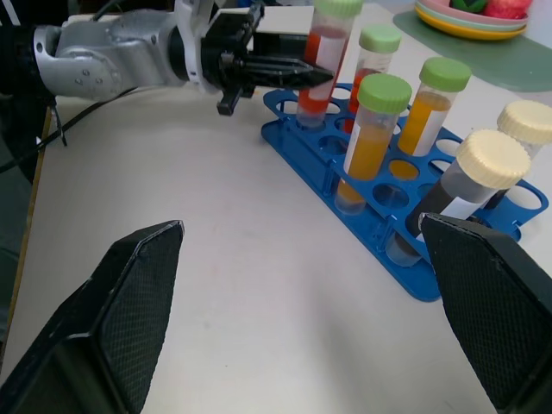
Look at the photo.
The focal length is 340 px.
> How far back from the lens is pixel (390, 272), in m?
0.264 metres
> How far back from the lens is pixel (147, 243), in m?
0.076 metres
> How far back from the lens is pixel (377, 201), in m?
0.264 metres
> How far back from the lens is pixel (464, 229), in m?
0.080 metres
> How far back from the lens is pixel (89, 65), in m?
0.282 metres
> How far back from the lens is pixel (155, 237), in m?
0.081 metres
